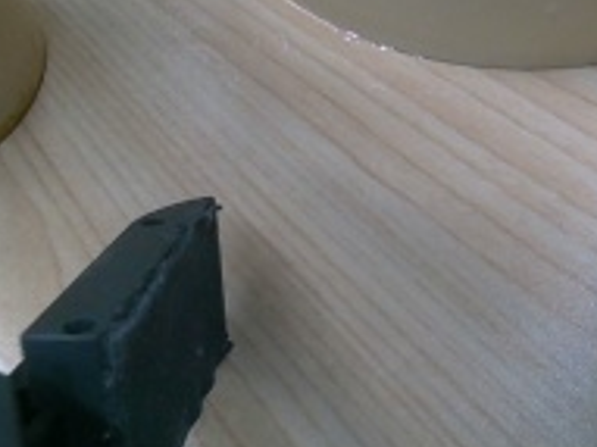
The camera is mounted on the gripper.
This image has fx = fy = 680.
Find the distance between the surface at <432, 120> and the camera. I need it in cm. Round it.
Around 12 centimeters.
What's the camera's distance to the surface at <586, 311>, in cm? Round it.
Around 10 centimeters.
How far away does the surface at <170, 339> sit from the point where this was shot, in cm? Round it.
Around 7 centimeters.
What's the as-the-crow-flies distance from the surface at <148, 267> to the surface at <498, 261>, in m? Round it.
Around 0.06 meters.
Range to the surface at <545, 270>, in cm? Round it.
Around 11 centimeters.
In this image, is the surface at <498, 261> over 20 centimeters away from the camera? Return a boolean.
False
